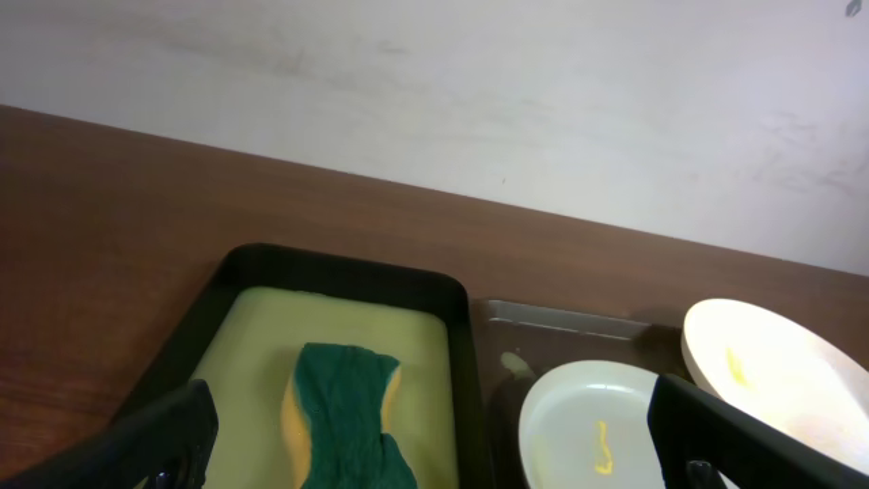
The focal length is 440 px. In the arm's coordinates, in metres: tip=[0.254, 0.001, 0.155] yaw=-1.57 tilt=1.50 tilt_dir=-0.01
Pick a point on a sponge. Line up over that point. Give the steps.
Sponge: at (342, 387)
Going straight down, the gripper lands: below the image
Gap right in the image ≈ -0.025 m
Gap up in the image ≈ 0.119 m
Image right, in the arm's axes = (cos(yaw), sin(yaw)) = (cos(-1.57), sin(-1.57)) = (0.001, -1.000)
Image up, in the arm's axes = (-sin(yaw), cos(yaw)) = (1.000, 0.001)
Move = gap right · image right + gap up · image up = -0.025 · (0.001, -1.000) + 0.119 · (1.000, 0.001) = (0.119, 0.025) m
Goal = tip + move = (0.254, 0.001) + (0.119, 0.025) = (0.373, 0.026) m
Length of the move = √(0.119² + 0.025²) = 0.122 m
Lined up before the move (within 0.02 m)? 0.122 ≥ 0.02, so no
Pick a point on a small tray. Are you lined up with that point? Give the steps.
Small tray: at (526, 334)
Going straight down, the gripper lands: below the image
Gap right in the image ≈ 0.121 m
Gap up in the image ≈ 0.235 m
Image right, in the arm's axes = (cos(yaw), sin(yaw)) = (cos(-1.57), sin(-1.57)) = (0.001, -1.000)
Image up, in the arm's axes = (-sin(yaw), cos(yaw)) = (1.000, 0.001)
Move = gap right · image right + gap up · image up = 0.121 · (0.001, -1.000) + 0.235 · (1.000, 0.001) = (0.235, -0.121) m
Goal = tip + move = (0.254, 0.001) + (0.235, -0.121) = (0.489, -0.120) m
Length of the move = √(0.235² + (-0.121)²) = 0.264 m
Lined up (within 0.02 m)? 0.264 ≥ 0.02, so no
